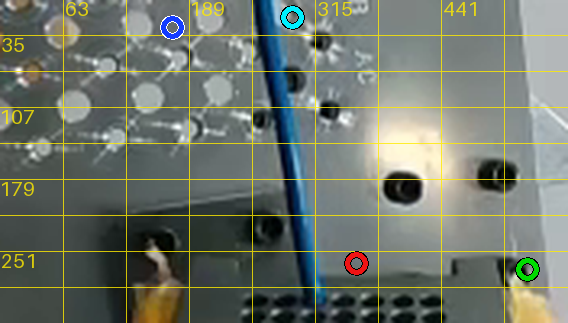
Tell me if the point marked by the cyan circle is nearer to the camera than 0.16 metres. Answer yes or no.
No.
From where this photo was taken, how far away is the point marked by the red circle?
Around 0.282 metres.
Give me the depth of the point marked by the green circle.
Around 0.287 metres.
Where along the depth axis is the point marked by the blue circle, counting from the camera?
Around 0.272 metres.
